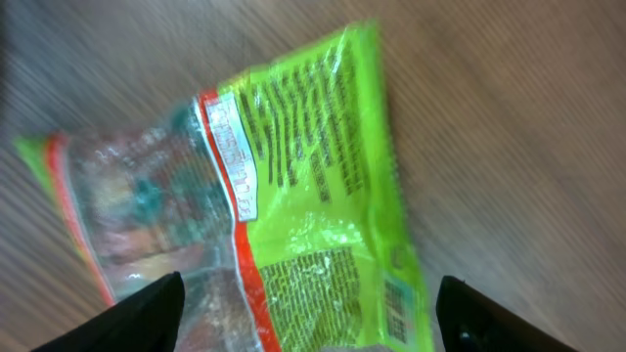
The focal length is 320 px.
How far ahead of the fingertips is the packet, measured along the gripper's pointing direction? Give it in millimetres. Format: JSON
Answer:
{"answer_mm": 58}
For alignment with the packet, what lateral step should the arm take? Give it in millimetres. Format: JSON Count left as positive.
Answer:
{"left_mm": 33}
